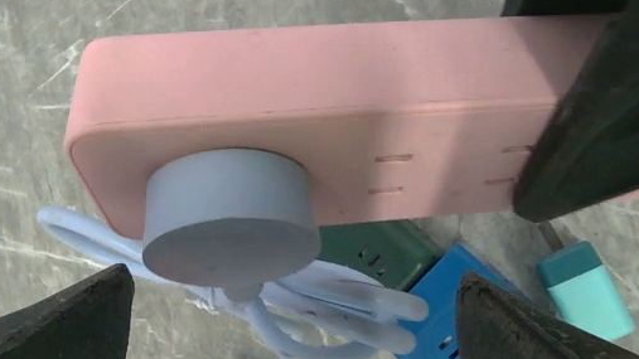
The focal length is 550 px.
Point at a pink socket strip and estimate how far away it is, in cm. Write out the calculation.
Pixel: (405, 106)
Opposite edges: (65, 140), (550, 114)
Apparent size = √((550 - 65)² + (140 - 114)²) = 486 px
Real size ≈ 9.3 cm
Distance from the camera = focal length × real size / apparent size = 550 × 9.3 / 486 = 10.5 cm
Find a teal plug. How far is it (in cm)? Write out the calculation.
Pixel: (575, 276)
Opposite edges: (553, 297), (605, 269)
Apparent size = √((605 - 553)² + (297 - 269)²) = 59 px
Real size ≈ 2.6 cm
Distance from the camera = focal length × real size / apparent size = 550 × 2.6 / 59 = 24.2 cm
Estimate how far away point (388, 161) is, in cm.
11.4
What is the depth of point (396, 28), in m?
0.113
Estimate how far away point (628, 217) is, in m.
0.275
